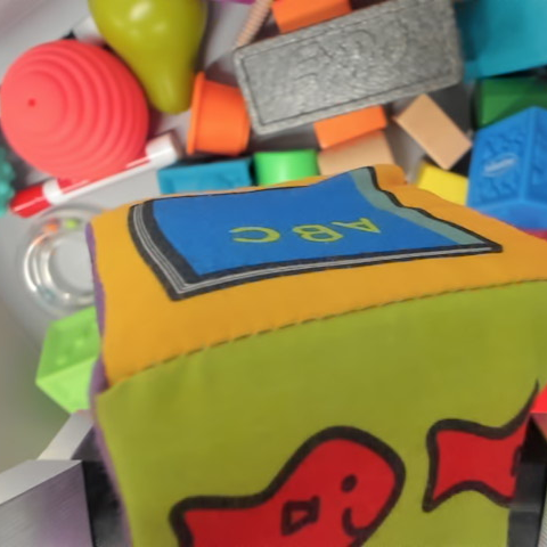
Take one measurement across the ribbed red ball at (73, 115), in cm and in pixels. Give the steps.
Real size ≈ 8.2 cm
Endpoints: (71, 39), (76, 183)
Size in the image = √((76 - 71)² + (183 - 39)²) = 144 px
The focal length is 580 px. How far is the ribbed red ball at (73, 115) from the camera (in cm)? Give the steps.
Distance = focal length × real size / size in the image = 580 × 8.2 / 144 = 33.0 cm
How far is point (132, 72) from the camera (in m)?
0.35
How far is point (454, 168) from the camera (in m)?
0.40
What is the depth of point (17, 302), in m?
0.42
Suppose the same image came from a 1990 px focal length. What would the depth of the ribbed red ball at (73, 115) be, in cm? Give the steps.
Distance = focal length × real size / size in the image = 1990 × 8.2 / 144 = 113.3 cm
